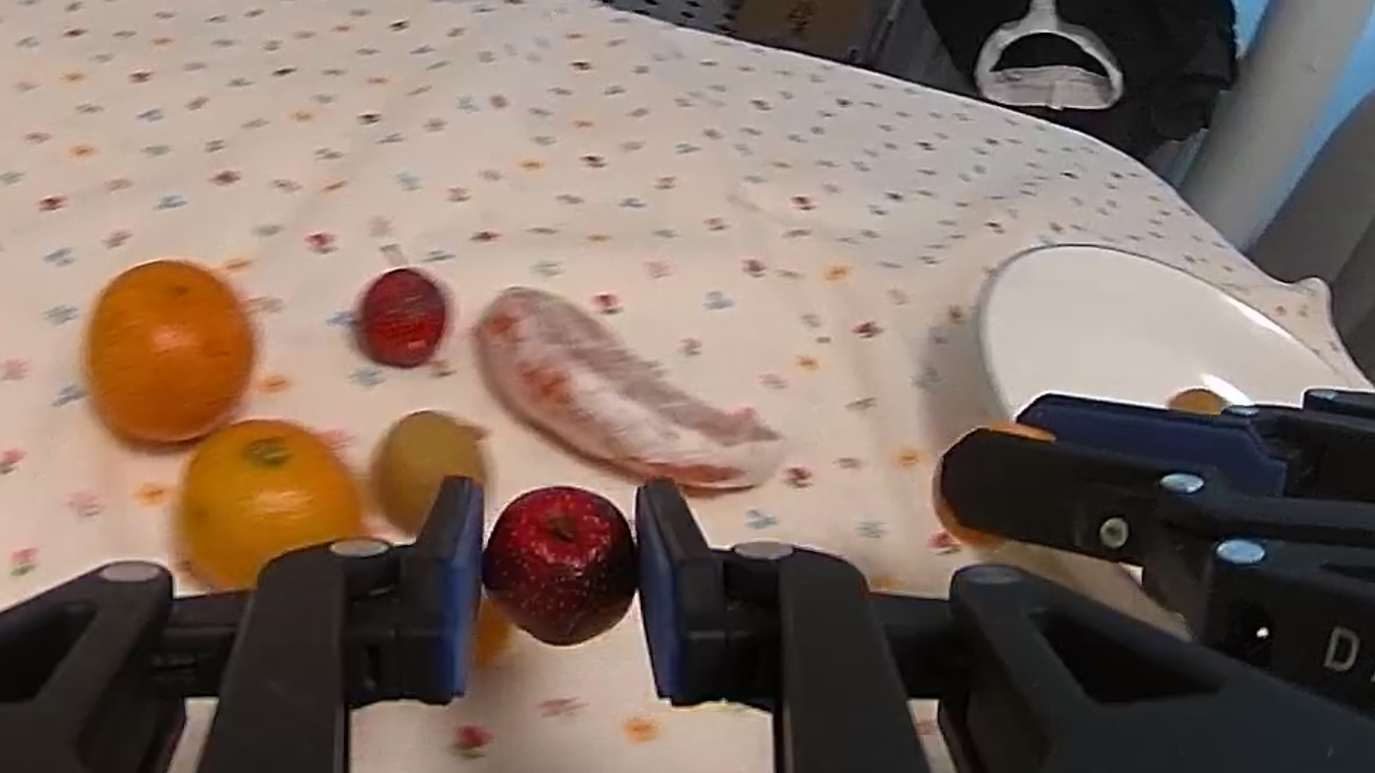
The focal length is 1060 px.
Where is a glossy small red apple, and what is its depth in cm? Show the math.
Pixel: (399, 313)
Edges: (390, 364), (414, 269)
Apparent size = √((414 - 390)² + (364 - 269)²) = 98 px
Physical size ≈ 2.6 cm
Distance = focal length × physical size / apparent size = 1060 × 2.6 / 98 = 28.1 cm
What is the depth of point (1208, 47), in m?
1.07
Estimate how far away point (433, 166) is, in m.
0.35
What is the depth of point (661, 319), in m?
0.32
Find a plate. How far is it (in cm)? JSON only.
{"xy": [1067, 320], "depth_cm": 33.5}
